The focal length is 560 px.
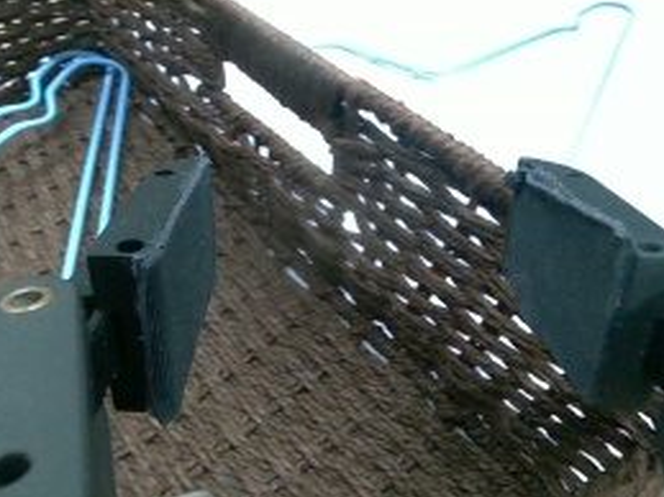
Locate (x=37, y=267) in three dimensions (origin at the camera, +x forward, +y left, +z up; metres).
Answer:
(0.263, 0.141, -0.009)

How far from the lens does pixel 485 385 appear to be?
0.202 meters

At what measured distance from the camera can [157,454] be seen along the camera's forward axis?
213 millimetres

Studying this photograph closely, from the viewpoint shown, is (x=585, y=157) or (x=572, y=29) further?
(x=572, y=29)

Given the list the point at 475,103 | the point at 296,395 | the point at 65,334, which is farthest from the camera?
the point at 475,103

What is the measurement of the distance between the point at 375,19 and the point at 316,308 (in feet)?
0.900

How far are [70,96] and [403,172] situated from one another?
0.249 meters

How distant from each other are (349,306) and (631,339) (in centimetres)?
17.8

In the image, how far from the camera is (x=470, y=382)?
21.0cm

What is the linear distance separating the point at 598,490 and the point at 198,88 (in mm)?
231

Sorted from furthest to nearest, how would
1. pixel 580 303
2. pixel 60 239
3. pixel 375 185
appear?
pixel 60 239 → pixel 375 185 → pixel 580 303

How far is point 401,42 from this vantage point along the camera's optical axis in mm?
415

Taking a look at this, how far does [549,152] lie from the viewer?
13.70 inches

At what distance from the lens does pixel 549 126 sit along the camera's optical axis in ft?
1.193

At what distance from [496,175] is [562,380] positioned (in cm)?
6.7

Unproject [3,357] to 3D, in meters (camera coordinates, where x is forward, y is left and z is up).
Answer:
(0.063, 0.038, -0.012)

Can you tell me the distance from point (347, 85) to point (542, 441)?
0.463 feet

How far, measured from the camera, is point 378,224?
0.210 meters

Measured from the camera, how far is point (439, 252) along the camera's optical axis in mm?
190

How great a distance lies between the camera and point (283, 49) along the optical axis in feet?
0.673

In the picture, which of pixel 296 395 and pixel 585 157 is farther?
pixel 585 157

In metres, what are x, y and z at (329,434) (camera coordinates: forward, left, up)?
(0.222, 0.001, -0.074)

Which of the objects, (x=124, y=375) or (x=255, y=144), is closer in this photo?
(x=124, y=375)
